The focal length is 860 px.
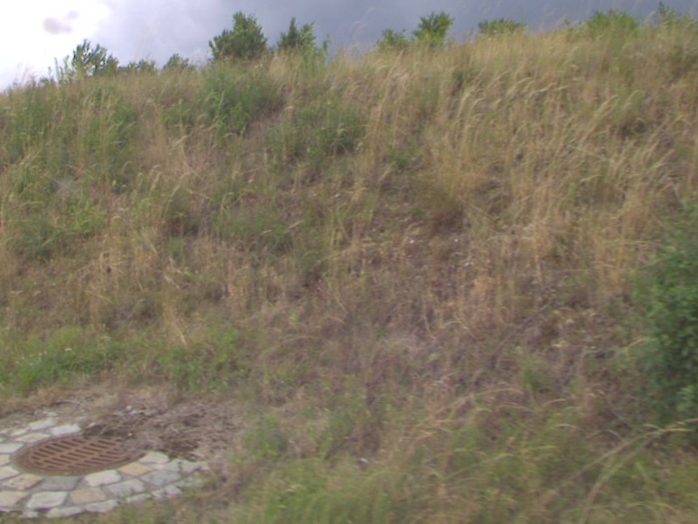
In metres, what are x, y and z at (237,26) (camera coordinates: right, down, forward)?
(-6.75, -13.72, 50.68)

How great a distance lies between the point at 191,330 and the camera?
682 centimetres

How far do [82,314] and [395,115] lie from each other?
3.65m

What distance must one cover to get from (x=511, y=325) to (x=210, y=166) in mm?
4107

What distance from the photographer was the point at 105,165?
9487mm

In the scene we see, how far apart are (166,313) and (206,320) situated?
1.45 ft

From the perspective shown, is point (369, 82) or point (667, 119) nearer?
point (667, 119)

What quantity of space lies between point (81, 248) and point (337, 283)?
3215 millimetres

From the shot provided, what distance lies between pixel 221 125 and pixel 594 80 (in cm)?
384

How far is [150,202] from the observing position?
8338 millimetres

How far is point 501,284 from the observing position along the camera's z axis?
21.2 ft

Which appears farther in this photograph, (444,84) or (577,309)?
(444,84)

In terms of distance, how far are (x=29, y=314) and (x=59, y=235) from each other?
1.24 metres

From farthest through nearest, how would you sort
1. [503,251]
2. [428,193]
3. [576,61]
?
[576,61], [428,193], [503,251]

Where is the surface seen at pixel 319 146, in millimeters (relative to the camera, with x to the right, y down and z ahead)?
(-309, -1138, 8703)

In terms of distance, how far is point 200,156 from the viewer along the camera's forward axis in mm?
9193

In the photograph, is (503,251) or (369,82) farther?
(369,82)

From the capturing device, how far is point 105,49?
6161 cm

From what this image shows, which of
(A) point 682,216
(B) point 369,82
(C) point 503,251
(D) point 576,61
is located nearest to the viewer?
(A) point 682,216

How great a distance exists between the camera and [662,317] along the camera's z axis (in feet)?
18.6

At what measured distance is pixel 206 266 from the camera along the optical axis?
305 inches

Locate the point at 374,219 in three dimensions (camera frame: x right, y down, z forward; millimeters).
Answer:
(209, -365, 7565)

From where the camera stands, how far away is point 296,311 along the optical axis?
22.3 feet
